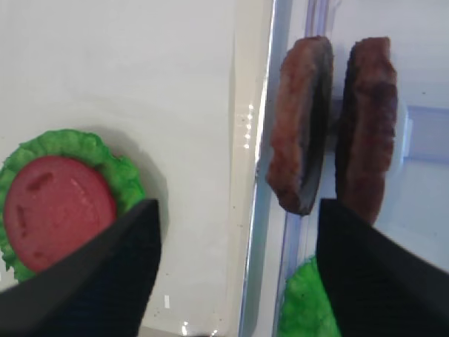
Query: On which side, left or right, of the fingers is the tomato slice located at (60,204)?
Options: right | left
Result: left
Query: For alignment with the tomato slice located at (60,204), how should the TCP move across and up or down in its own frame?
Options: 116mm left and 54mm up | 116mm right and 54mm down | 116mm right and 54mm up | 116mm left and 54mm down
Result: 116mm left and 54mm down
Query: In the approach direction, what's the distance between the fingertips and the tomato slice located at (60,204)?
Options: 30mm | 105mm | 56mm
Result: 105mm
